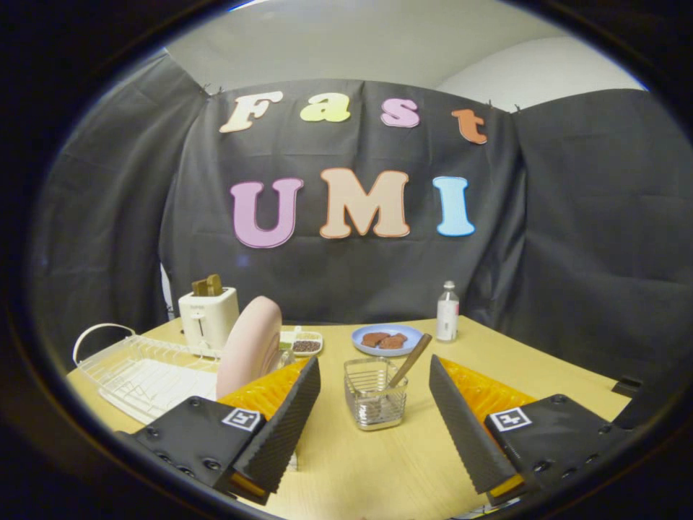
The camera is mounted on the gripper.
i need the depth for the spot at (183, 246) 805 millimeters
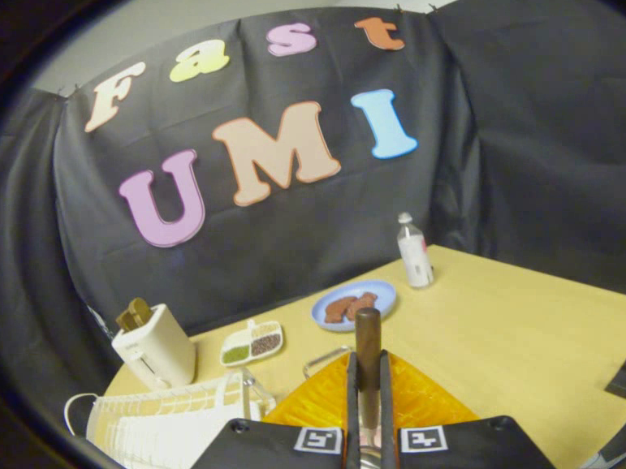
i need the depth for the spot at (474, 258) 658 millimeters
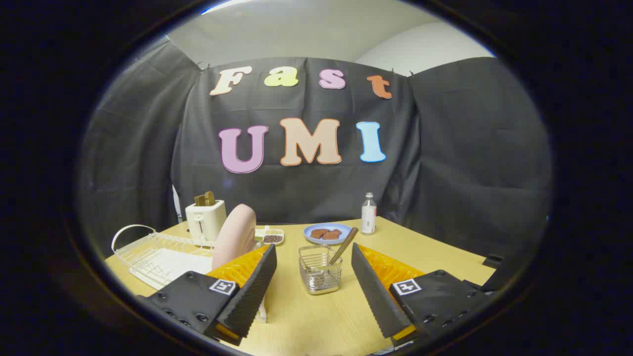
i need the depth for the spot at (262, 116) 856 millimeters
